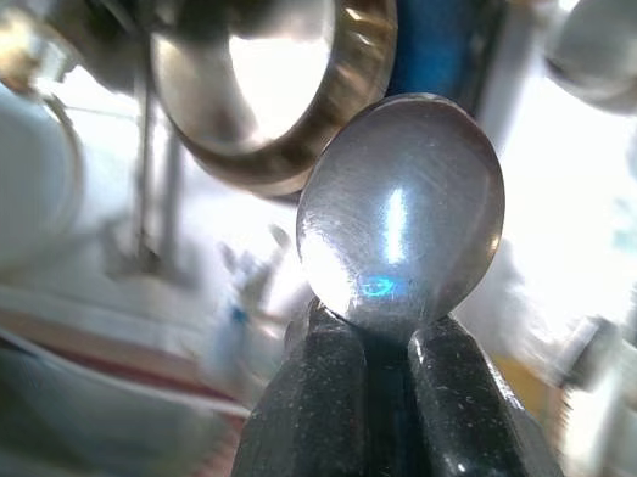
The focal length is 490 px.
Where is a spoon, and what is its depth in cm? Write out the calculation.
Pixel: (401, 206)
Edges: (319, 298), (482, 134)
Size in the image = sqrt((482 - 319)**2 + (298 - 134)**2) = 231 px
True size ~ 4.0 cm
Depth = focal length * true size / size in the image = 490 * 4.0 / 231 = 8.5 cm
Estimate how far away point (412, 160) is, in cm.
8.5
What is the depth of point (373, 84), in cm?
43.5
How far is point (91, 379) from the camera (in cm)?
52.9
